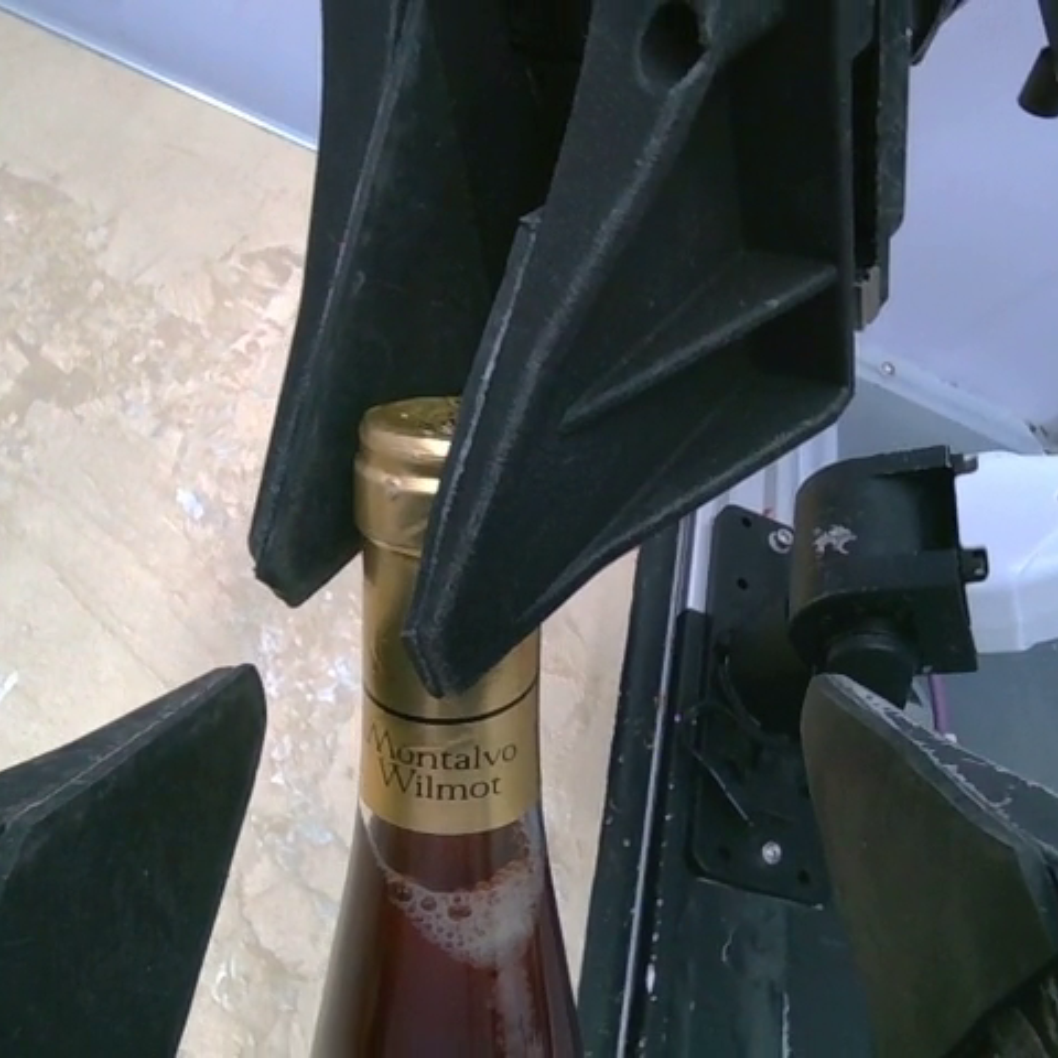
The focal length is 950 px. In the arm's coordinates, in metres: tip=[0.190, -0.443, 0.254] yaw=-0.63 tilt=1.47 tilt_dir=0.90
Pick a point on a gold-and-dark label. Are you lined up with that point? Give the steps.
Gold-and-dark label: pixel (446, 770)
Where the gripper would land if lowered vertically: (526, 697)
Offset right in the picture ≈ -0.011 m
Offset up in the picture ≈ -0.013 m
Picture right, in the arm's axes = (cos(yaw), sin(yaw)) = (cos(-0.63), sin(-0.63)) = (0.808, -0.589)
Picture up, in the arm's axes = (-sin(yaw), cos(yaw)) = (0.589, 0.808)
Move = offset right × picture right + offset up × picture up = -0.011 × (0.808, -0.589) + (-0.013) × (0.589, 0.808) = (-0.017, -0.004) m
New position = tip + move = (0.190, -0.443) + (-0.017, -0.004) = (0.173, -0.447) m
Distance to move = √((-0.017)² + (-0.004)²) = 0.017 m
Lined up (within 0.02 m)? 0.017 < 0.02, so yes
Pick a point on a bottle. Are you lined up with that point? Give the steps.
Bottle: pixel (446, 975)
Where the gripper would land if lowered vertically: (526, 697)
Offset right in the picture ≈ -0.003 m
Offset up in the picture ≈ -0.035 m
Picture right, in the arm's axes = (cos(yaw), sin(yaw)) = (cos(-0.63), sin(-0.63)) = (0.808, -0.589)
Picture up, in the arm's axes = (-sin(yaw), cos(yaw)) = (0.589, 0.808)
Move = offset right × picture right + offset up × picture up = -0.003 × (0.808, -0.589) + (-0.035) × (0.589, 0.808) = (-0.023, -0.027) m
New position = tip + move = (0.190, -0.443) + (-0.023, -0.027) = (0.167, -0.470) m
Distance to move = √((-0.023)² + (-0.027)²) = 0.035 m
Lined up (within 0.02 m)? 0.035 ≥ 0.02, so no
